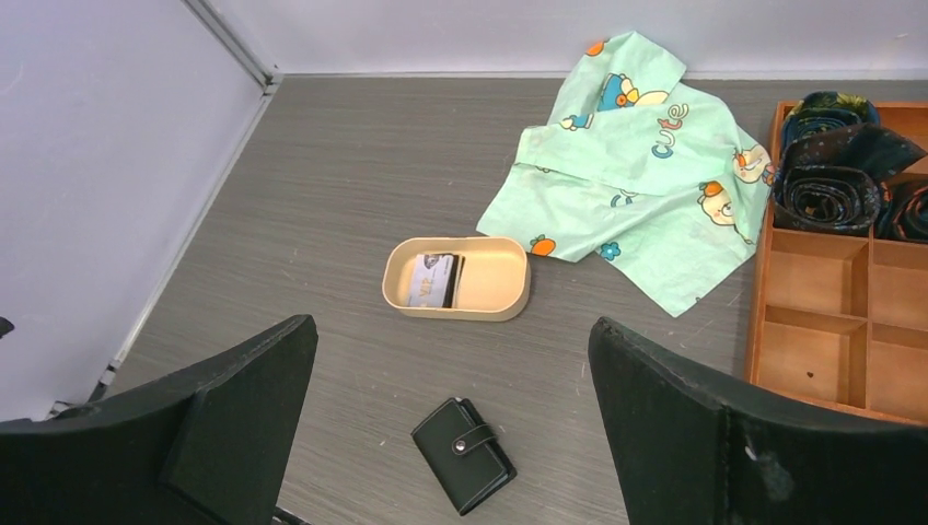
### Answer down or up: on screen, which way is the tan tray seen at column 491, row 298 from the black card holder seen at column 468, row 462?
up

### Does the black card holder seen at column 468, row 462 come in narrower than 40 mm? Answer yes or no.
no

